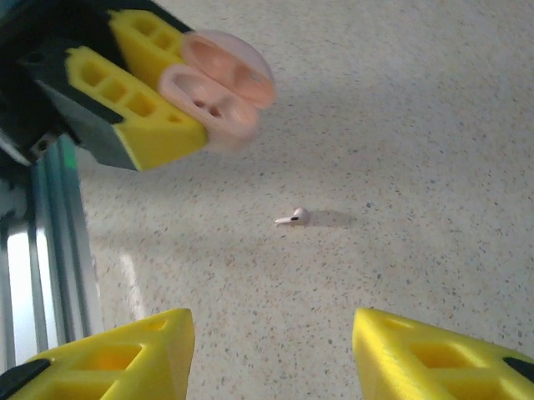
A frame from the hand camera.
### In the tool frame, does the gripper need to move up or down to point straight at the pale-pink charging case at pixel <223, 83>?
up

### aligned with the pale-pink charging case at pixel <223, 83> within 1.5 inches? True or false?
false

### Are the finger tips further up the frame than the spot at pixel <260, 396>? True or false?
true

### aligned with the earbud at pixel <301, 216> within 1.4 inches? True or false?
false

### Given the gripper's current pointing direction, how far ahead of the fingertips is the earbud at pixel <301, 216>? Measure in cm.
21.4

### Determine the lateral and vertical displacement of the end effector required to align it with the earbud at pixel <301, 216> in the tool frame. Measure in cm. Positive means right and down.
(3.0, 8.1)

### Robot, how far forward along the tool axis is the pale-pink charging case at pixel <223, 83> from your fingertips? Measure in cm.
9.1

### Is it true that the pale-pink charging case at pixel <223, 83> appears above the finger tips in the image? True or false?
true

